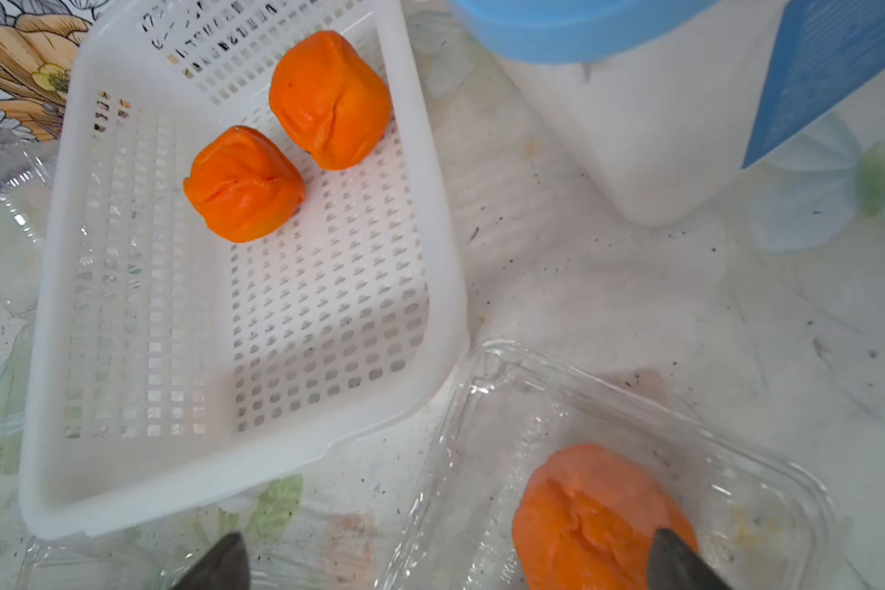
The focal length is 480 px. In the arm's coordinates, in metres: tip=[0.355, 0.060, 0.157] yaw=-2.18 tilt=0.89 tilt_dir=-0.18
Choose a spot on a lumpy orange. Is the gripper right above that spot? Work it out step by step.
Lumpy orange: pixel (595, 507)
Spot straight below the gripper: (561, 506)
Error right in the image ≈ 0.012 m
Error up in the image ≈ 0.000 m
Image right, in the arm's axes = (cos(yaw), sin(yaw)) = (cos(-2.18), sin(-2.18)) = (-0.572, -0.820)
Image up, in the arm's axes = (-sin(yaw), cos(yaw)) = (0.820, -0.572)
Move = error right × image right + error up × image up = 0.012 × (-0.572, -0.820) + 0.000 × (0.820, -0.572) = (-0.007, -0.010) m
Target = tip + move = (0.355, 0.060) + (-0.007, -0.010) = (0.348, 0.050) m
Distance to move = √((-0.007)² + (-0.010)²) = 0.012 m
Lined up (within 0.02 m)? 0.012 < 0.02, so yes
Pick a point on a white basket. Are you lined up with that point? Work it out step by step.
White basket: pixel (218, 357)
Spot straight below the gripper: (561, 506)
Error right in the image ≈ -0.256 m
Error up in the image ≈ 0.076 m
Image right, in the arm's axes = (cos(yaw), sin(yaw)) = (cos(-2.18), sin(-2.18)) = (-0.572, -0.820)
Image up, in the arm's axes = (-sin(yaw), cos(yaw)) = (0.820, -0.572)
Move = error right × image right + error up × image up = -0.256 × (-0.572, -0.820) + 0.076 × (0.820, -0.572) = (0.209, 0.166) m
Target = tip + move = (0.355, 0.060) + (0.209, 0.166) = (0.564, 0.226) m
Distance to move = √(0.209² + 0.166²) = 0.267 m
Lined up (within 0.02 m)? 0.267 ≥ 0.02, so no
